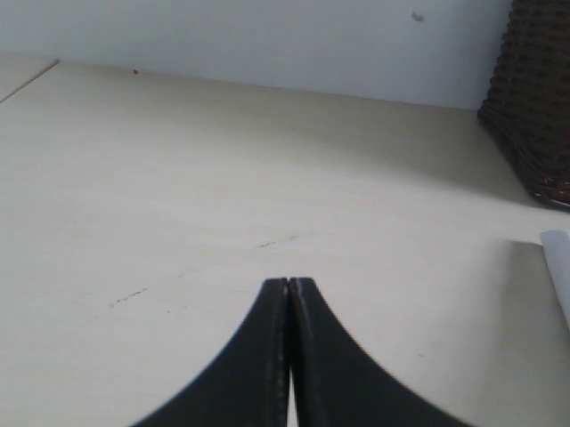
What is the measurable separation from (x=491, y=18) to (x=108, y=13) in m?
0.55

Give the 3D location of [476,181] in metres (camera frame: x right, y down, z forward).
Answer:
(0.224, -0.015, 0.511)

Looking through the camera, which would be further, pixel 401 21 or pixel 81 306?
pixel 401 21

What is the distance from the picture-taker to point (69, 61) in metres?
0.70

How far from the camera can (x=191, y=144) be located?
52.2cm

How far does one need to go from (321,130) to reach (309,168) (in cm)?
10.0

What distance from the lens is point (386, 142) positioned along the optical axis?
1.873 ft

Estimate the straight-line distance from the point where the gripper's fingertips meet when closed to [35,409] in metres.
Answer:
0.22

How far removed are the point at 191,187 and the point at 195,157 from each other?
0.199 ft

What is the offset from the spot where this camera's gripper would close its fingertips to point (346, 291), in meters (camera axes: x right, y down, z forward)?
(0.049, 0.047, 0.233)

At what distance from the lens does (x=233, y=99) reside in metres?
0.64

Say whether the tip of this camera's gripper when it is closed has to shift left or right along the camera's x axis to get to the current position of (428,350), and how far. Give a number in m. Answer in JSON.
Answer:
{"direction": "right", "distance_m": 0.102}

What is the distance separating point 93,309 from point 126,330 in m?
0.03

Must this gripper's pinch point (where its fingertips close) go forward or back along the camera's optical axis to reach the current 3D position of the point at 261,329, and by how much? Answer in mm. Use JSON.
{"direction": "back", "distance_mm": 32}

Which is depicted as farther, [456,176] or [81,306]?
[456,176]

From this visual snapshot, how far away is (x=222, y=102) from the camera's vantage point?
62.8 cm

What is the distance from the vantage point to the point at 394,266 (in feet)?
1.25

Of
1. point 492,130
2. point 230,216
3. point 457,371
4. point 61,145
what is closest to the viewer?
point 457,371

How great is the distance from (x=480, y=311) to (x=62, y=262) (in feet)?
1.09

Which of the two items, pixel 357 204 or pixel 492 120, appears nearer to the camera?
pixel 357 204

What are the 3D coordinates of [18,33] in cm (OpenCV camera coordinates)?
(-41.1, -24.9, 68.5)

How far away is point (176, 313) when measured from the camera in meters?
0.32

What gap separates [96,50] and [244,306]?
540mm

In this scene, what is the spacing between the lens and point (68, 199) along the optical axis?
41.7cm

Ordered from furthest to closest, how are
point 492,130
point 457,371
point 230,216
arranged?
1. point 492,130
2. point 230,216
3. point 457,371

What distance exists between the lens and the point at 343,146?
0.55 meters

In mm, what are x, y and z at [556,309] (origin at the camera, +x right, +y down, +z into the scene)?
(221, 93, 359)
